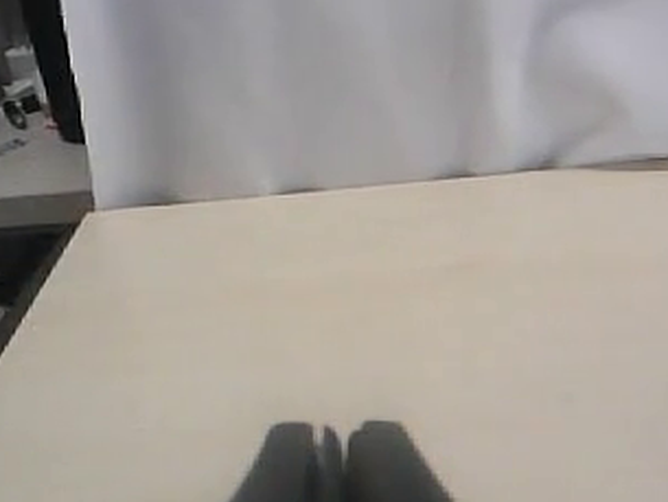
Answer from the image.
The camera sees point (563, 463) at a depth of 431 millimeters.
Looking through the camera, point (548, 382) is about 481 millimeters away.
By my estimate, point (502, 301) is 550 millimeters from the camera.
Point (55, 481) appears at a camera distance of 469 millimeters.
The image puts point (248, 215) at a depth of 688 millimeters.
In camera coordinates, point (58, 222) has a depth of 809 millimeters.
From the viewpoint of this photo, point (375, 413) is 479 millimeters away.
